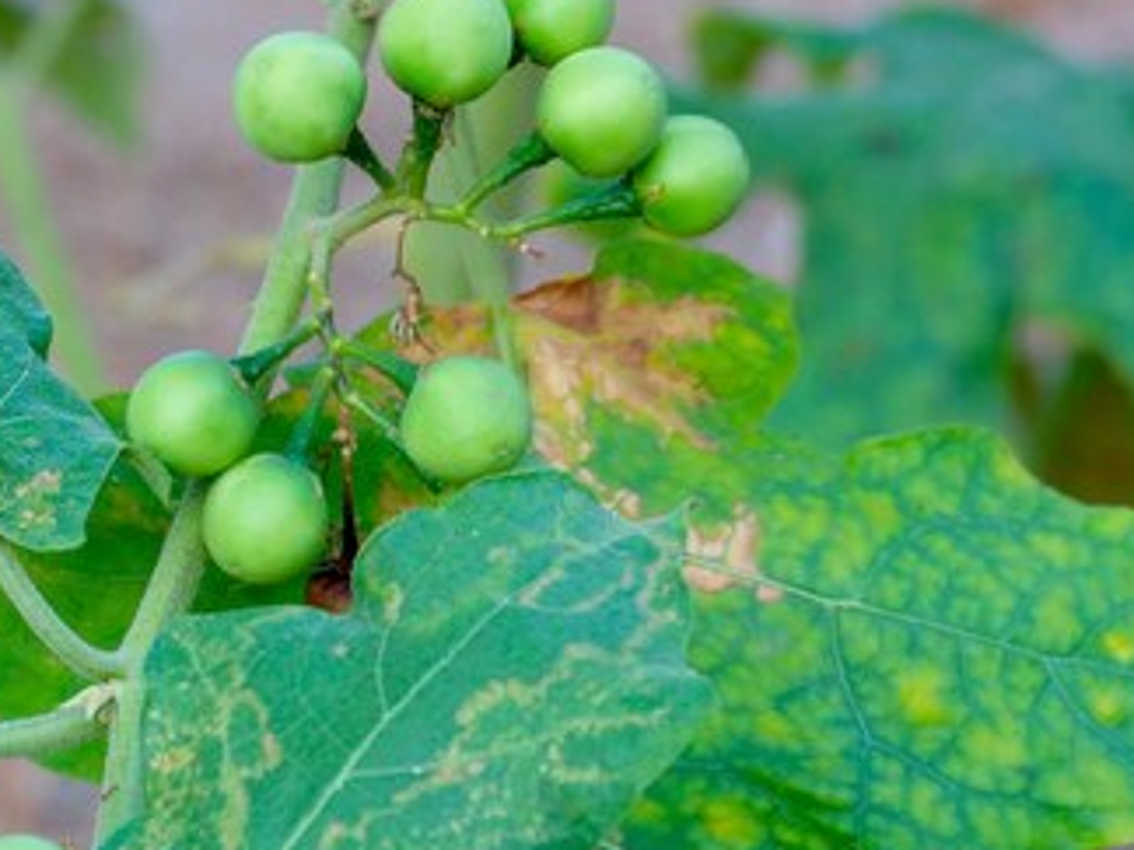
How far from the camera would you say the green berry seen at column 194, row 414 is? Measure in centimeters. Answer in JSON. -> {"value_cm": 34.8}
How far does the cluster of green berries seen at column 481, row 50 sit from the green berry seen at column 194, row 414? Measure in centimeters. Answer in JSON. -> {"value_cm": 4.1}
The cluster of green berries seen at column 481, row 50 is how far from the camera? Measure in centimeters. Answer in JSON. -> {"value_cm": 35.0}
Along the viewing direction, how far away is pixel column 215, row 687? Measure in centimeters. Answer in JSON. -> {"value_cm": 32.6}
